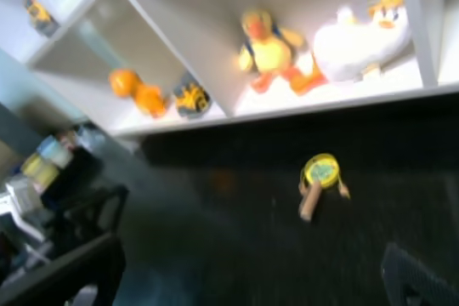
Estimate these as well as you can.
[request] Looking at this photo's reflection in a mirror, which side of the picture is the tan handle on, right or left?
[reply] Left
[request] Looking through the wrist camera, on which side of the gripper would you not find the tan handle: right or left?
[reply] Left
